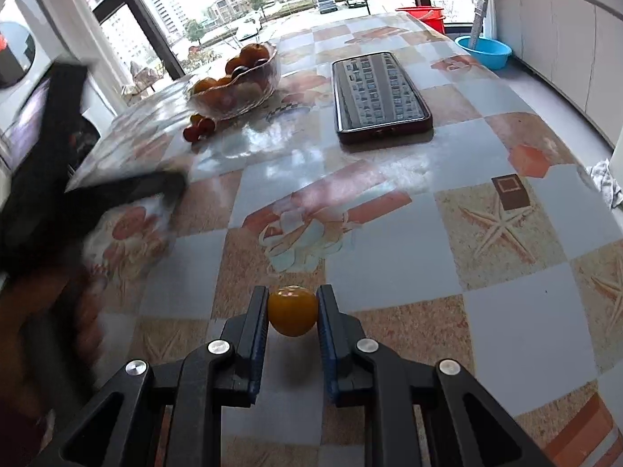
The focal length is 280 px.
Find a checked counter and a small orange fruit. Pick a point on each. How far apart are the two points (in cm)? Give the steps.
Checked counter: at (498, 286), depth ≈ 9.9 cm
Small orange fruit: at (292, 310), depth ≈ 10.4 cm
Difference in the image plane ≈ 9.6 cm
Depth difference = 10.4 - 9.9 = 0.5 cm
Distance = sqrt(difference in the image plane^2 + depth difference^2) = sqrt(9.6^2 + 0.5^2) = 9.6 cm
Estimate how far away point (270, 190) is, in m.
0.19
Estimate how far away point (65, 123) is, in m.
0.10
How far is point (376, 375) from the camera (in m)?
0.06
